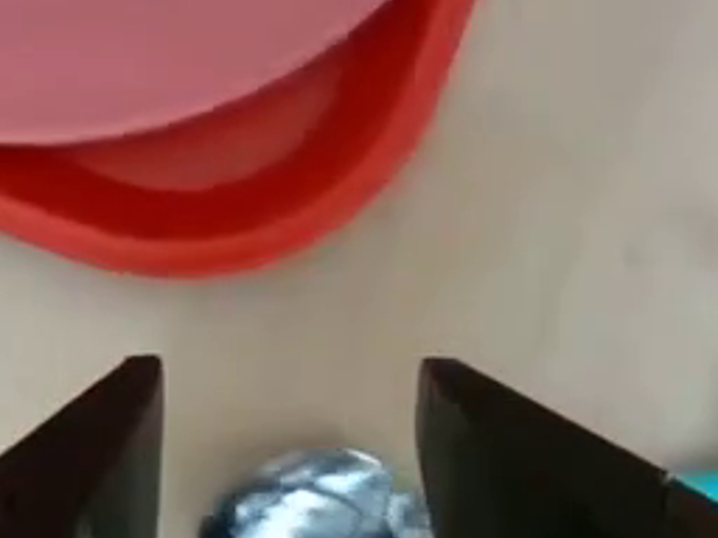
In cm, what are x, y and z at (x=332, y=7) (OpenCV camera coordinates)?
(-0.7, -6.3, 21.8)

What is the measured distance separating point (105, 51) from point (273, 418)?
0.103m

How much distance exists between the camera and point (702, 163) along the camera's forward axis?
0.856 feet

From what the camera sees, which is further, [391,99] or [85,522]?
[391,99]

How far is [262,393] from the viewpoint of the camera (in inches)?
9.36

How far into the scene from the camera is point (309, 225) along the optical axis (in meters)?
0.216

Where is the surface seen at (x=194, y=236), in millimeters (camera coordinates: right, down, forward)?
(-39, -8, 212)

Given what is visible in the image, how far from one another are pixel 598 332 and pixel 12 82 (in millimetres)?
164

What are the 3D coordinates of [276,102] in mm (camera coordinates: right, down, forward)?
(-22, -43, 234)

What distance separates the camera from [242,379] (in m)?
0.237

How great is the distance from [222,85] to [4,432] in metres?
0.106

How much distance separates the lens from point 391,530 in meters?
0.235

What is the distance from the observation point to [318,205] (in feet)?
0.711

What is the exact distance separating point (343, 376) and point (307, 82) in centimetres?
7.7

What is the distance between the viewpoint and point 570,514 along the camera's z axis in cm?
7.2

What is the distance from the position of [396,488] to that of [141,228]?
93mm

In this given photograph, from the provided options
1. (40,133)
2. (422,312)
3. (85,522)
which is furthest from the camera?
(422,312)

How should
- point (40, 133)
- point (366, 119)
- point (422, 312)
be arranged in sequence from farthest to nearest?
point (422, 312), point (366, 119), point (40, 133)

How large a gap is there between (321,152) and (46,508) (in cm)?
17.0

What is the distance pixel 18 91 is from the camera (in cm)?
20.6

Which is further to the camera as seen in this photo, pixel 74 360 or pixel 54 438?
pixel 74 360

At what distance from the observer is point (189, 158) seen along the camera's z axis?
0.230m

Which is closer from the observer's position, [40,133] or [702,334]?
[40,133]
